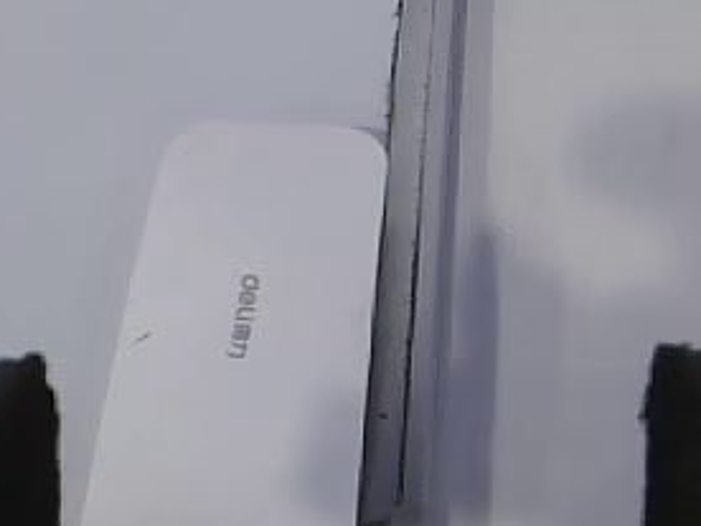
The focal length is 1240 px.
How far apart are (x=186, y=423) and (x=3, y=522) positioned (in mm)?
192

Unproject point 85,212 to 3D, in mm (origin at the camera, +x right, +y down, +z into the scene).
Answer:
(-79, -15, 370)

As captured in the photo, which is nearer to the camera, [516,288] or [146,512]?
[146,512]

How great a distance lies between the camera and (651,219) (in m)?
0.37

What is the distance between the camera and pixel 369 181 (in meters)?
0.33

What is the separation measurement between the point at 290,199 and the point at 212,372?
0.05m

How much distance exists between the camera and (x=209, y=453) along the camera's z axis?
291 millimetres

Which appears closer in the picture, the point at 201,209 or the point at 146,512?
the point at 146,512

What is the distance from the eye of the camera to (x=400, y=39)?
39.5 cm

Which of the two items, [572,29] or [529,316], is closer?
[529,316]

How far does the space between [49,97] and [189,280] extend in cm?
11.1

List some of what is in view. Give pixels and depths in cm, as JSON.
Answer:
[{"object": "white eraser", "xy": [237, 372], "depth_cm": 30.0}]

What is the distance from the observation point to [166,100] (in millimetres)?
391

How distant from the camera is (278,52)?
39.7 centimetres

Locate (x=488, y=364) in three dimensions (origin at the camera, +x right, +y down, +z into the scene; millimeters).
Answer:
(38, 28, 344)

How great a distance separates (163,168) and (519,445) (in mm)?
121

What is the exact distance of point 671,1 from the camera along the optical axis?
16.18 inches

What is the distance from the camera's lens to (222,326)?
30.7cm
